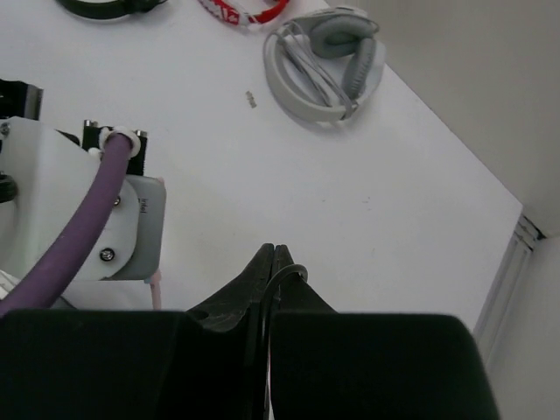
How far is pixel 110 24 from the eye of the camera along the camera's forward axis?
1.677 feet

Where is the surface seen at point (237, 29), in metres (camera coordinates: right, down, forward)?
(-0.088, -0.312, 0.598)

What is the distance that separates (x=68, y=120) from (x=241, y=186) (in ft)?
0.801

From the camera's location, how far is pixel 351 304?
0.524 meters

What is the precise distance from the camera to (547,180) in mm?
681

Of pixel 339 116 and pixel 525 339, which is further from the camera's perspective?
pixel 525 339

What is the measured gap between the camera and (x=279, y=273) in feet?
0.345

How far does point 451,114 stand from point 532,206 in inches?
10.80

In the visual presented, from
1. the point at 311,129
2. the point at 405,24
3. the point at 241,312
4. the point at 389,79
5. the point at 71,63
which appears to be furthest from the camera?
the point at 389,79

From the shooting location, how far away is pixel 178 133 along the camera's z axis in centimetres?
50.2

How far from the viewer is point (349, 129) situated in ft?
2.050

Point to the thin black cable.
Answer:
(293, 270)

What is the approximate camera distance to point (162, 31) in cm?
54.2

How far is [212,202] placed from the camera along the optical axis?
489 millimetres

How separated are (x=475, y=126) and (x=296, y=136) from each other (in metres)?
0.390

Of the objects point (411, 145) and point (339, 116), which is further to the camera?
point (411, 145)

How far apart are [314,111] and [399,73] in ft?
0.928

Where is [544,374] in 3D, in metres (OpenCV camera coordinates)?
(0.410, 0.266, 0.542)
